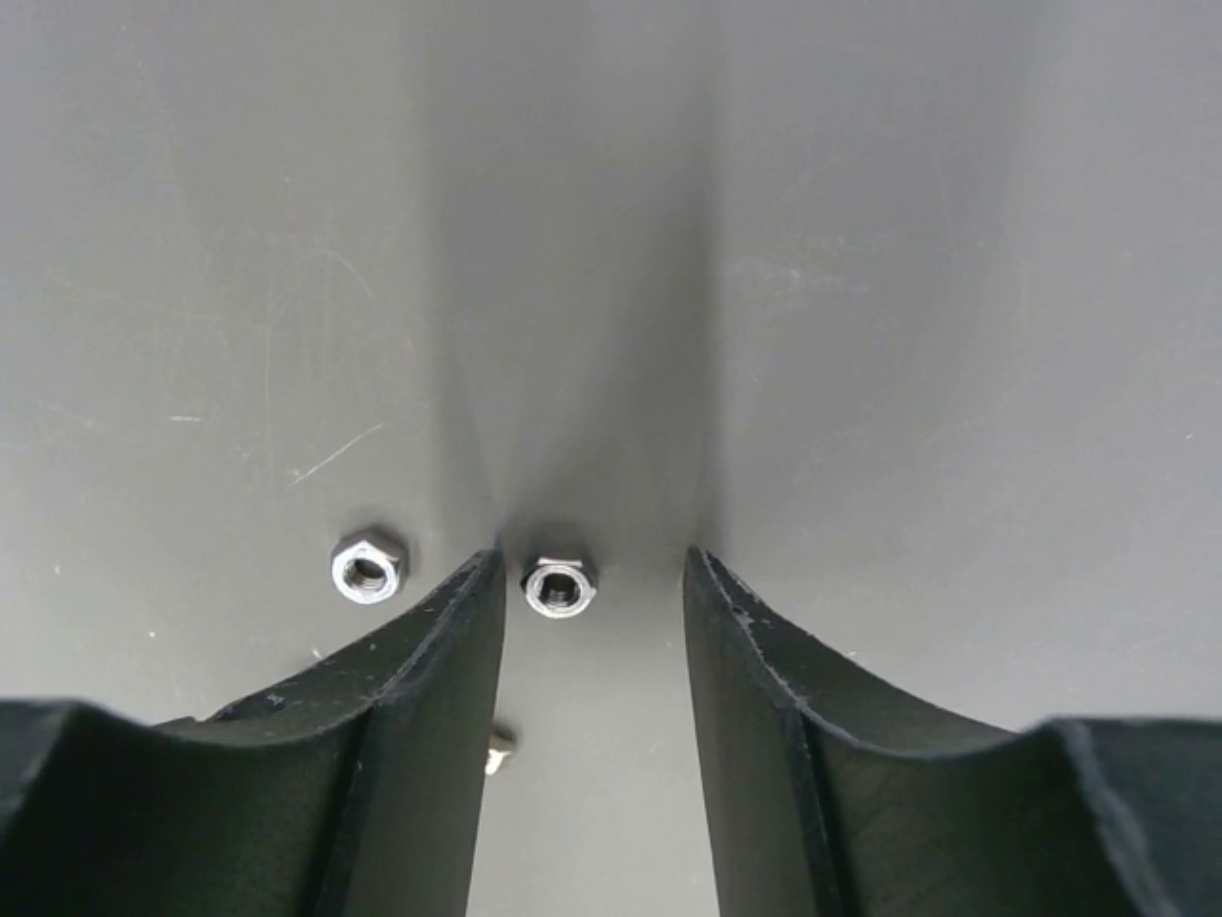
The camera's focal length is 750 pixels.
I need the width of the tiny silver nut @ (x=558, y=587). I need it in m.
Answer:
0.015
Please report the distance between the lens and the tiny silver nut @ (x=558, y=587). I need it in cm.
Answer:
15.4
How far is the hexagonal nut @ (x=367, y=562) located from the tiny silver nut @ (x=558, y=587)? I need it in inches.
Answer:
1.5
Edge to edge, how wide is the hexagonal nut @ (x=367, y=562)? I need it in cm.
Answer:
1.5
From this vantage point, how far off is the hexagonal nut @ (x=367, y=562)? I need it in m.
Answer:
0.151
